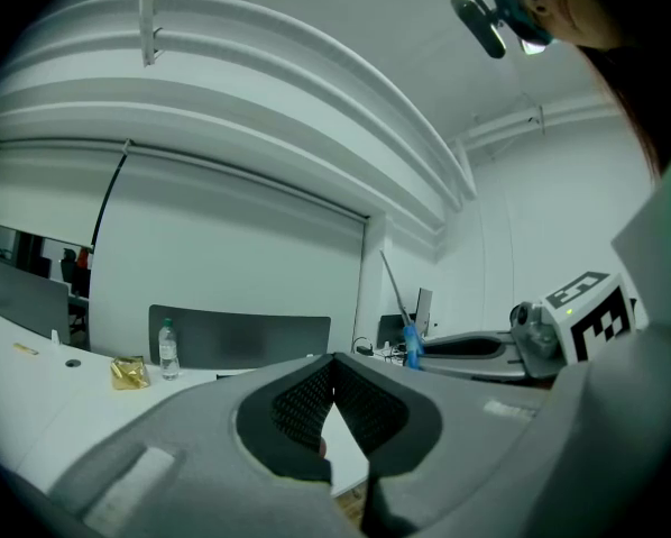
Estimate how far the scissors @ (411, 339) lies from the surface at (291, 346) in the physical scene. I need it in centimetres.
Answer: about 73.9 cm
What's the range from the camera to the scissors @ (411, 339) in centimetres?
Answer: about 14.4 cm
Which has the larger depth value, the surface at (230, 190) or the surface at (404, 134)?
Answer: the surface at (404, 134)
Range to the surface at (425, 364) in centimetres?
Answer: about 12.2 cm
